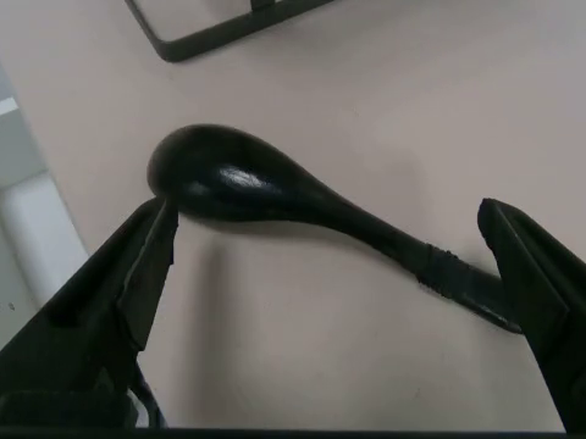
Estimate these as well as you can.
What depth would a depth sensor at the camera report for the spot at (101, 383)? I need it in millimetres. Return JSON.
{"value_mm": 75}
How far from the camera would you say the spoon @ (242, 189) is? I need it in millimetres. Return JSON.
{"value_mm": 157}
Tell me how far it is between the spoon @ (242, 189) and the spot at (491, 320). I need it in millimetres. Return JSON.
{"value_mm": 121}
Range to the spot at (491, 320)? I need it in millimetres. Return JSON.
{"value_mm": 173}
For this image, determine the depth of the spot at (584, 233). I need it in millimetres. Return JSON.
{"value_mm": 214}
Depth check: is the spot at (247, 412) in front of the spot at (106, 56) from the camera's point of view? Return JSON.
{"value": true}
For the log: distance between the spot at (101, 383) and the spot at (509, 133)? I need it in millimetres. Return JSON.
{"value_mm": 233}
